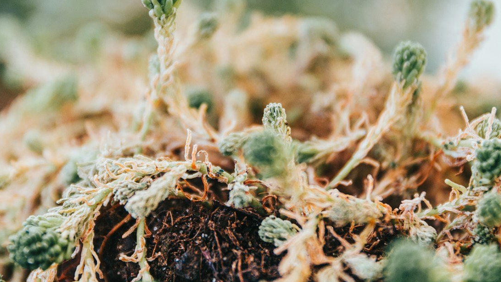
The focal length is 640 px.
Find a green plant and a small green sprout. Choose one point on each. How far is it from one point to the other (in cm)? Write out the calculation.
Green plant: pixel (39, 242), depth ~ 12.3 cm
Small green sprout: pixel (416, 278), depth ~ 10.7 cm
Gap across the image ~ 6.7 cm
Depth gap = 12.3 - 10.7 = 1.6 cm
Total distance = sqrt(gap across the image**2 + depth gap**2) = sqrt(6.7**2 + 1.6**2) = 6.9 cm
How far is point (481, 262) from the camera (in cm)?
11.4
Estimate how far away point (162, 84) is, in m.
0.150
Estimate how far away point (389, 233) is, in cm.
13.4
